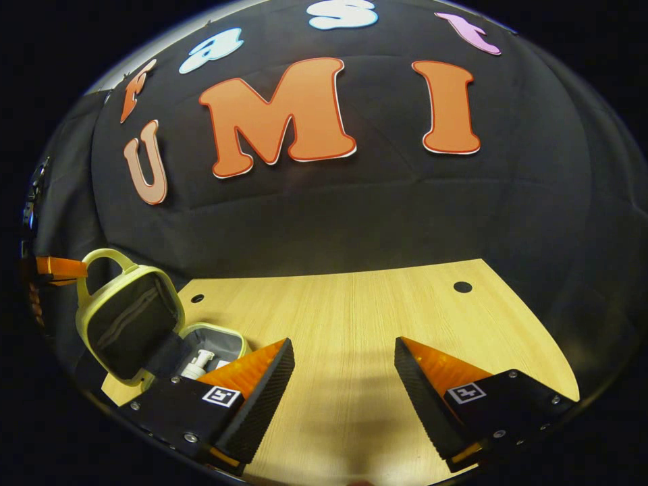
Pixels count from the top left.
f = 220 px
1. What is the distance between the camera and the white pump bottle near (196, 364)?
0.344 meters
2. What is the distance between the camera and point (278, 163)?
0.476 meters
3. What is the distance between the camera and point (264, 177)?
0.501 meters
